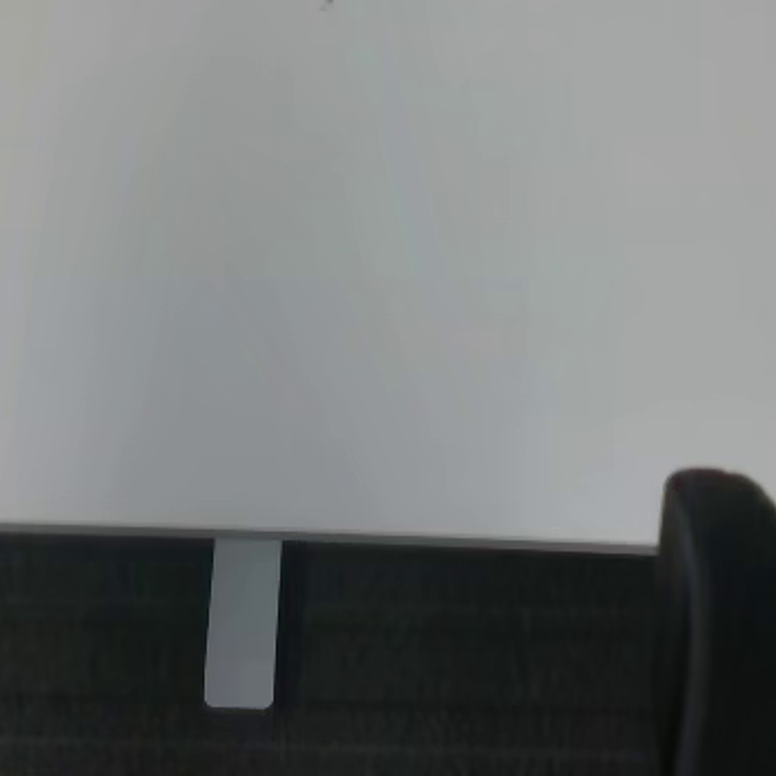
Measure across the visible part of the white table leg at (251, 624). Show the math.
True size ≈ 6.3 cm
Edge pixels: (210, 623), (276, 626)
Apparent size = √((276 - 210)² + (626 - 623)²) = 66 px
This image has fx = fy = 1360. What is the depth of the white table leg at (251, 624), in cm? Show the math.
Depth = focal length × true size / apparent size = 1360 × 6.3 / 66 = 129.8 cm
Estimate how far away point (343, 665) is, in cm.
129.4
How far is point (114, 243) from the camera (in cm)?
51.4
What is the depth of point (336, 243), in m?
0.512
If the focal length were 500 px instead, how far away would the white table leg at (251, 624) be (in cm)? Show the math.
Depth = focal length × true size / apparent size = 500 × 6.3 / 66 = 47.7 cm
